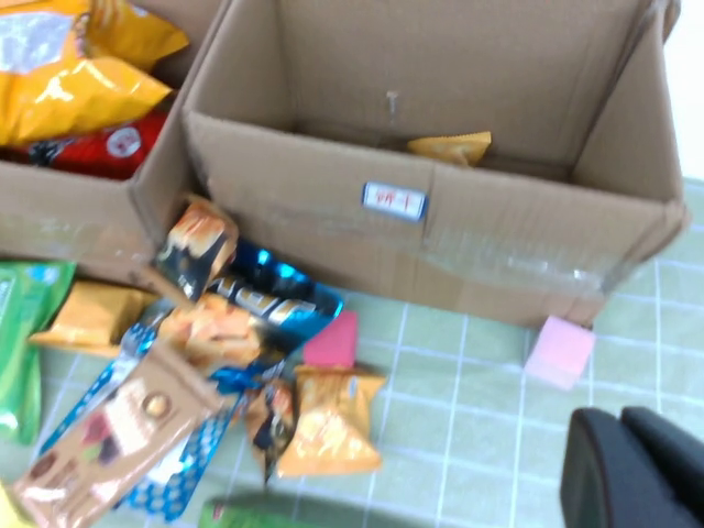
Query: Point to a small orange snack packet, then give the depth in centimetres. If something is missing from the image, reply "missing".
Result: 451,146, 57.1 cm
